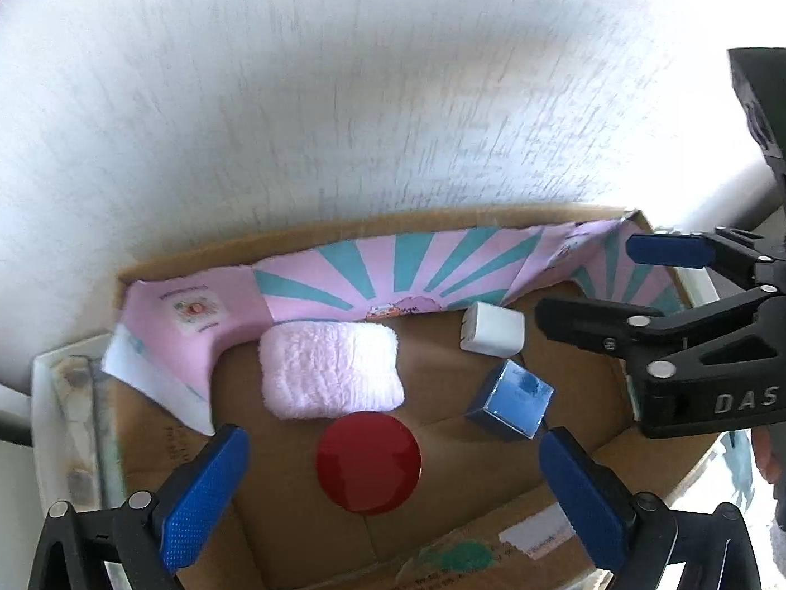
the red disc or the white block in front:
the red disc
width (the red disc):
47 mm
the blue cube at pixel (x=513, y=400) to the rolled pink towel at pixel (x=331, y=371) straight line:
95 mm
